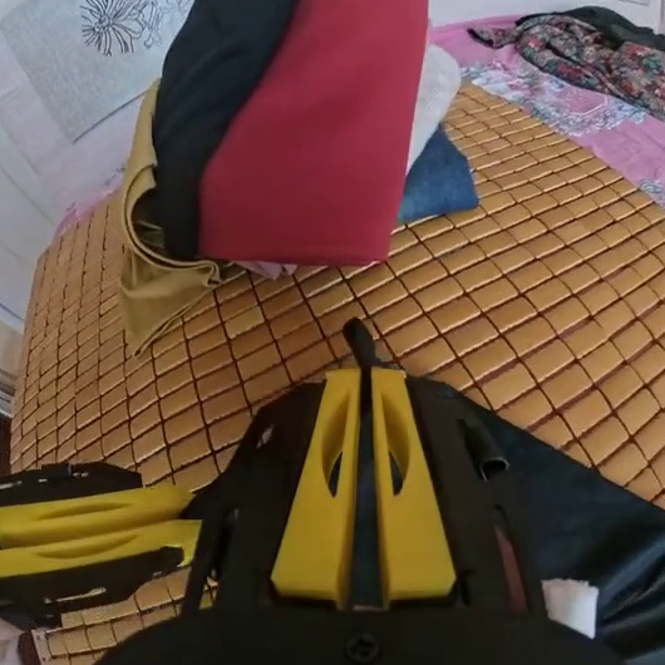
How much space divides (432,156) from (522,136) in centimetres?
20.7

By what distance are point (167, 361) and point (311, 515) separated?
12.48 inches

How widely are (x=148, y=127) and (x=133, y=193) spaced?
0.091 metres

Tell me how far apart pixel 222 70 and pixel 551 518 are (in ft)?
1.407

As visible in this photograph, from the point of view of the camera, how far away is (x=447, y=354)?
0.883ft

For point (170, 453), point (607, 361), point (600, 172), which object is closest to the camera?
point (607, 361)

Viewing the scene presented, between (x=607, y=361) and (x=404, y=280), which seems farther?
(x=404, y=280)

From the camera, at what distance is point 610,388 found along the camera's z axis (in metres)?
0.219

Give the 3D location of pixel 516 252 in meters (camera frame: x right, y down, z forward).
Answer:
(0.174, -0.080, 0.306)

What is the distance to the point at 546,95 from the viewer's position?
465 millimetres

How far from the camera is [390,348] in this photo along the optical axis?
28.5 centimetres

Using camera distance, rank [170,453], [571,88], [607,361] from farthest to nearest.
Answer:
[571,88], [170,453], [607,361]

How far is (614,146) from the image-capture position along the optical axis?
14.57 inches

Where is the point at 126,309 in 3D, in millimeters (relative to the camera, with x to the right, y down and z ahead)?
(-253, -33, 394)

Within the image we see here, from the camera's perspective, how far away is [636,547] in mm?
147

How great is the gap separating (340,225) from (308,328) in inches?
3.71

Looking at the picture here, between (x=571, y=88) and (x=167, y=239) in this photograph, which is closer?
(x=167, y=239)

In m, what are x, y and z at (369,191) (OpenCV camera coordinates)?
(0.029, -0.118, 0.282)

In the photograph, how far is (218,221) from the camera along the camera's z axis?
0.305 metres

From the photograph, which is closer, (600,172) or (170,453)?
(170,453)

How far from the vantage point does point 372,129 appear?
0.876 feet

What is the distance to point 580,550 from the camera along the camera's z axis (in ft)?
0.533

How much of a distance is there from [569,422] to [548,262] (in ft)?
0.510
